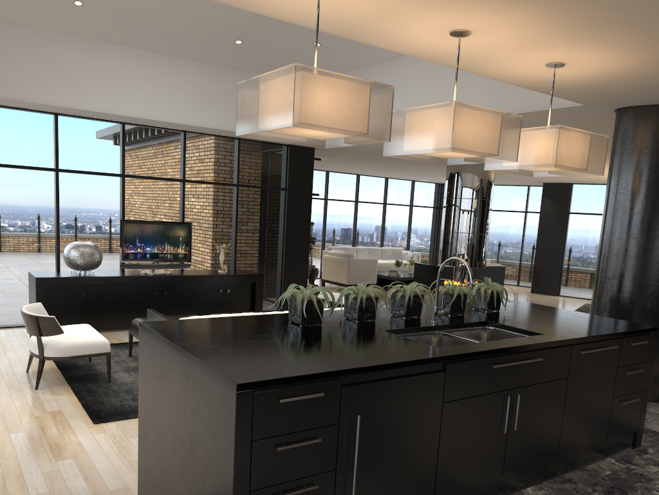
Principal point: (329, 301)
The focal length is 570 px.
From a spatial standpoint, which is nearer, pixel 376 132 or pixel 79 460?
pixel 376 132

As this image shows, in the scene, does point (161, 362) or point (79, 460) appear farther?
point (79, 460)

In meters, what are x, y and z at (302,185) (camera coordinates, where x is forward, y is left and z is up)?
(9.34, 0.45, 1.92)

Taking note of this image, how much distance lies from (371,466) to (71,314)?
571cm

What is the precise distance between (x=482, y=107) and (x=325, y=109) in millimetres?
1010

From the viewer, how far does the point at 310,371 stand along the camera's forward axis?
226 cm

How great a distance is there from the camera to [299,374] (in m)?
2.21

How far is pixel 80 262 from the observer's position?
23.1ft

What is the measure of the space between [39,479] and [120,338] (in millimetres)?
3775

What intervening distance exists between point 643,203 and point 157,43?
5.73 metres

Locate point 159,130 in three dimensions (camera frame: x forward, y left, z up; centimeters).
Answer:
(800, 240, 241)

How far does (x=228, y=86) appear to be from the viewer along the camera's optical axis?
7.79 m

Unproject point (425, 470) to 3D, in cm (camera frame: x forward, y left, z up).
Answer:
(270, -45, -80)

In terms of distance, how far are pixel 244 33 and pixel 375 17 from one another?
14.8 feet

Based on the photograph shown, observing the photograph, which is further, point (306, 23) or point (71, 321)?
point (71, 321)

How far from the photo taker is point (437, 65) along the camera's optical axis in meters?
6.25

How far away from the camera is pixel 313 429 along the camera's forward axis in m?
2.28

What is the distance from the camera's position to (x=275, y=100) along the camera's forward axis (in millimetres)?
2492

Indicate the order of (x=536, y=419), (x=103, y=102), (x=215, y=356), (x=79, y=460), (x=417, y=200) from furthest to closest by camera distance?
1. (x=417, y=200)
2. (x=103, y=102)
3. (x=79, y=460)
4. (x=536, y=419)
5. (x=215, y=356)

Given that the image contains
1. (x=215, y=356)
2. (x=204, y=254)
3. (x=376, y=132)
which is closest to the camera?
(x=215, y=356)

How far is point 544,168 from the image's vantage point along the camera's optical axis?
3.81 meters

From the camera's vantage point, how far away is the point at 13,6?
5996mm

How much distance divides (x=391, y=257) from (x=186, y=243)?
847 cm
